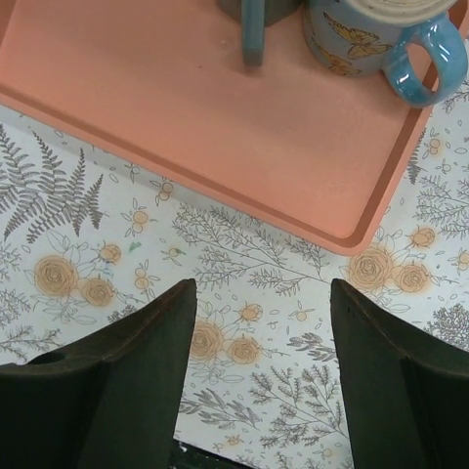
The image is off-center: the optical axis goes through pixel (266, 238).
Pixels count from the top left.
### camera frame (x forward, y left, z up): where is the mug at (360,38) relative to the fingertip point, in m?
0.079, -0.058, 0.139

